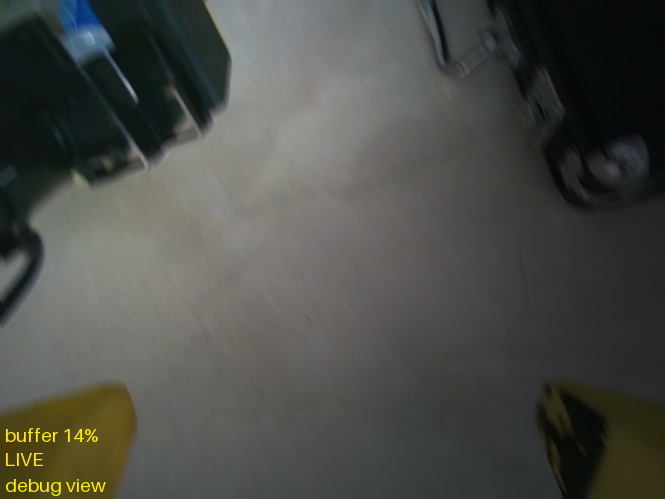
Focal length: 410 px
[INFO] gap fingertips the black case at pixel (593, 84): 17.1 cm
